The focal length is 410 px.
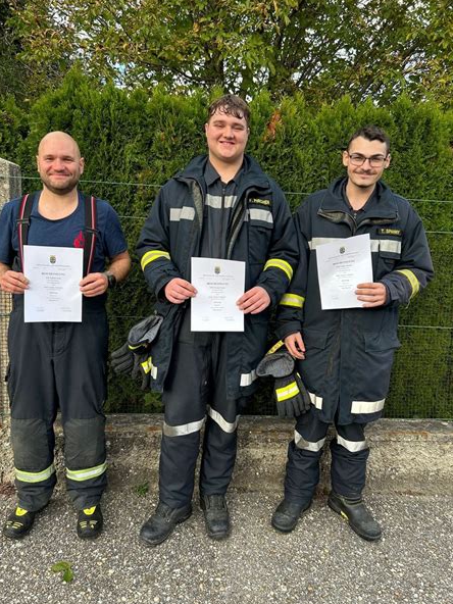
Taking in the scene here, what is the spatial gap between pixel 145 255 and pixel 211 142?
0.75 m

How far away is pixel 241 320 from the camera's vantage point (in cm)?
231

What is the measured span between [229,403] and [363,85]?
578 cm

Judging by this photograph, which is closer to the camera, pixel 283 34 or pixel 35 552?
pixel 35 552

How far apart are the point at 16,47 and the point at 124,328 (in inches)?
407

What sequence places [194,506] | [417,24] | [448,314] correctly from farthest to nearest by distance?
[417,24], [448,314], [194,506]

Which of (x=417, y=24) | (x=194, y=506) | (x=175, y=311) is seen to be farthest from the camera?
(x=417, y=24)

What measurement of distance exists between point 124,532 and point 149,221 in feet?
6.33

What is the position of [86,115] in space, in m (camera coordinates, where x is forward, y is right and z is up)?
(3.12, -1.07, 1.42)

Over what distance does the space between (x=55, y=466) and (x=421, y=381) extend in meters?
3.01

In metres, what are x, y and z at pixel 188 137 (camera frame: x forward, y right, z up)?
(3.21, -0.30, 1.29)

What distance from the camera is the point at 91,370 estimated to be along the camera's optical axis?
245cm

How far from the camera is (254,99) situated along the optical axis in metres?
3.31

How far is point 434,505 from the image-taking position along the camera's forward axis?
299cm

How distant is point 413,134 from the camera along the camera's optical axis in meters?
3.31

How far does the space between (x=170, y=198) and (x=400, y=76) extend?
15.9ft

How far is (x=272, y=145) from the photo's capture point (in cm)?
324

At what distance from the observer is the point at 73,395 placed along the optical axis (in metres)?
2.43

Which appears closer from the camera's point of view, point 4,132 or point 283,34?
point 4,132

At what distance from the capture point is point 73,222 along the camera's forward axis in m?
2.37

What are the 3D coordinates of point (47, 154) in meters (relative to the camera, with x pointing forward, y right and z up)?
(2.28, -1.00, 0.82)

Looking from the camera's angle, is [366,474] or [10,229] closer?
[10,229]

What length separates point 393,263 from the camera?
247 centimetres
